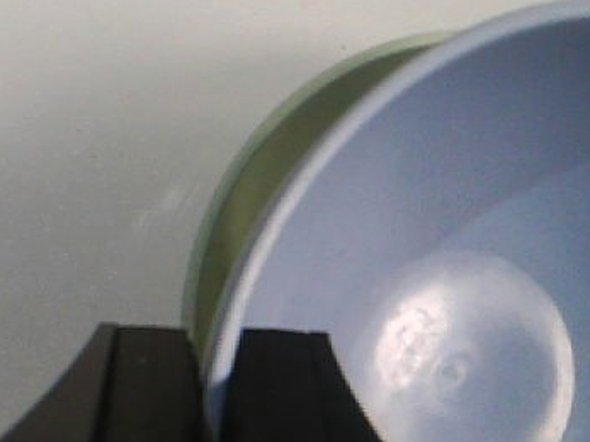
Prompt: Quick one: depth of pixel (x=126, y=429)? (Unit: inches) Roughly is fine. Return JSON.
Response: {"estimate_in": 4}

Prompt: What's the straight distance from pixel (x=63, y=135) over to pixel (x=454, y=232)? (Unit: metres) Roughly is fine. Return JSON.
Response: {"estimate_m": 0.11}

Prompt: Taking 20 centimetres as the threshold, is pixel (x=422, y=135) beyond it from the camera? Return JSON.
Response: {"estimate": false}

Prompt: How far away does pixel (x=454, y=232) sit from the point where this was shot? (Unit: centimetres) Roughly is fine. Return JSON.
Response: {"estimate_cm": 17}

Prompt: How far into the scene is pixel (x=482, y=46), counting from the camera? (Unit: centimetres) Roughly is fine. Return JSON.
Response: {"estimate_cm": 13}

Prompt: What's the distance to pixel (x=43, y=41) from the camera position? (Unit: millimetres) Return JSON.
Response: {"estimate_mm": 221}

